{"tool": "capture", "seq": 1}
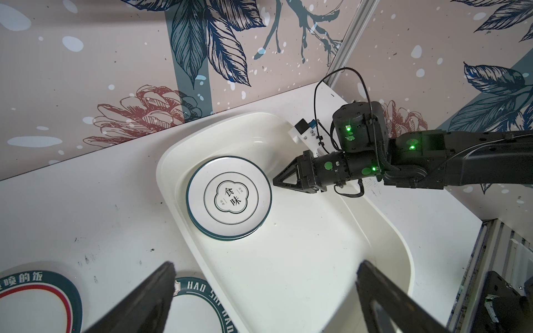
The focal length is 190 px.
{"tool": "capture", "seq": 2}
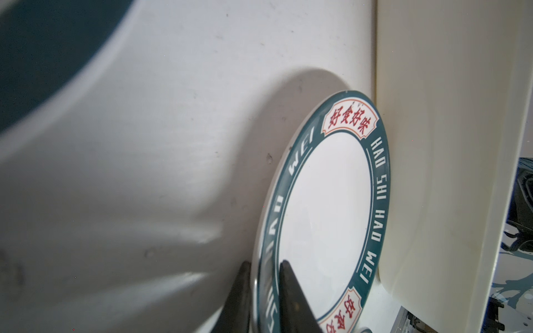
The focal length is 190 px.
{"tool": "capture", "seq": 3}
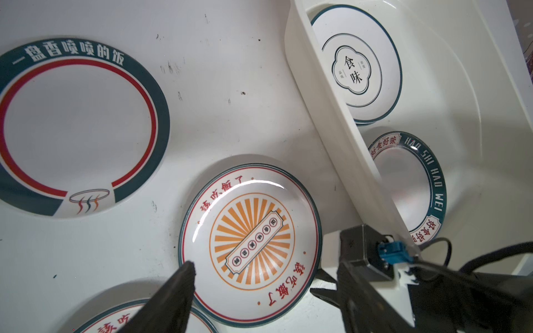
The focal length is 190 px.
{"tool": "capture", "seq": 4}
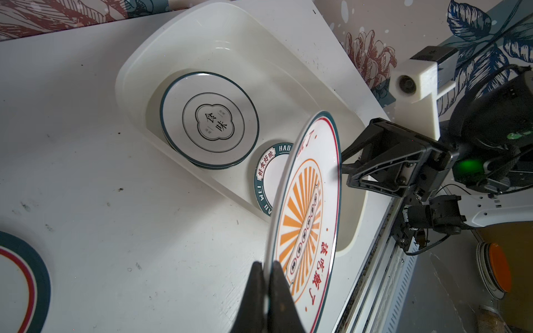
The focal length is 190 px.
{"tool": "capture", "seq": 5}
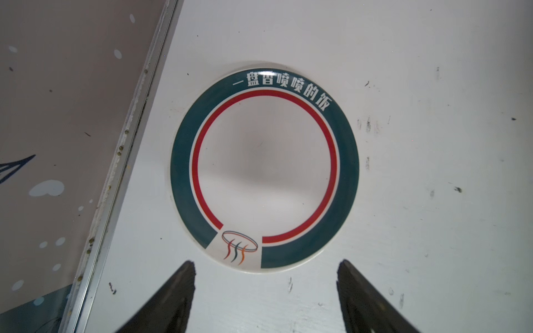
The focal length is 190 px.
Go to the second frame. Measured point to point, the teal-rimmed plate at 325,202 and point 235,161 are 77 millimetres apart.
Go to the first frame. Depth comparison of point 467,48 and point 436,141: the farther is point 467,48.
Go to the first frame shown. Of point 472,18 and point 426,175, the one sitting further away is point 472,18.
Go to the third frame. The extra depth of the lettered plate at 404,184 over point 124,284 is 110 millimetres.
